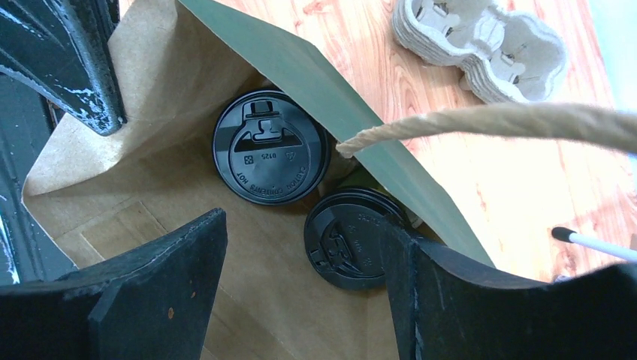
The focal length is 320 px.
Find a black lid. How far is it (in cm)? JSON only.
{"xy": [270, 144], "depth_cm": 23.1}
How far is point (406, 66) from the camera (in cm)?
41.9
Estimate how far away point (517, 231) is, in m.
0.44
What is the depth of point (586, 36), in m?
0.48
